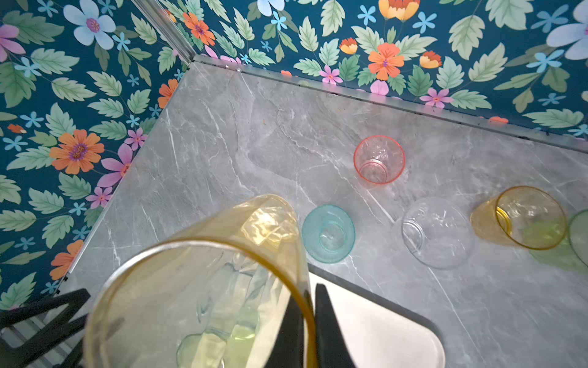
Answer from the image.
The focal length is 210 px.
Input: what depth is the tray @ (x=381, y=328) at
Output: 0.353 m, roughly.
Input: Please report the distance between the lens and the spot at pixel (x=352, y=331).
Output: That's 0.359 m.
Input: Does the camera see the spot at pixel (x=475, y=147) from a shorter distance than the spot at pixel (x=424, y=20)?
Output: no
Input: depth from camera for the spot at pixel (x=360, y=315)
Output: Depth: 0.364 m.
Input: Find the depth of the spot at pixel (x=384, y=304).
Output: About 0.365 m.
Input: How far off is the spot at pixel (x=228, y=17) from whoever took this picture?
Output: Somewhere near 0.483 m.
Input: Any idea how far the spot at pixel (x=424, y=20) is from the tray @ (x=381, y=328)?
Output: They're about 0.484 m apart.
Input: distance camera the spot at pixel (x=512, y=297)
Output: I'd say 0.337 m.
